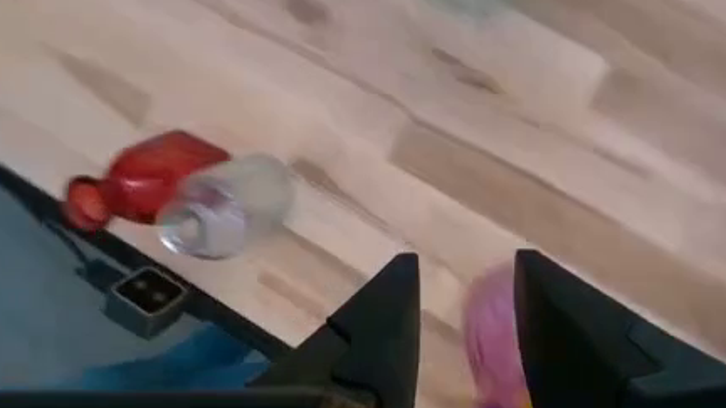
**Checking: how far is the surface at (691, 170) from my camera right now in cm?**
Maybe 32.8 centimeters.

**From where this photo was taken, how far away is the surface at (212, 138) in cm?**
That's 44.0 centimeters.

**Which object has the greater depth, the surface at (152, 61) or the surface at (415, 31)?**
Looks like the surface at (152, 61).

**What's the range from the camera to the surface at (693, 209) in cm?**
The surface at (693, 209) sits about 33.4 centimeters away.

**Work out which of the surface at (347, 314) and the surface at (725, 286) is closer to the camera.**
That's the surface at (347, 314).

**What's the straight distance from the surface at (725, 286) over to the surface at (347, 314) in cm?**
Straight line: 35.9 centimeters.

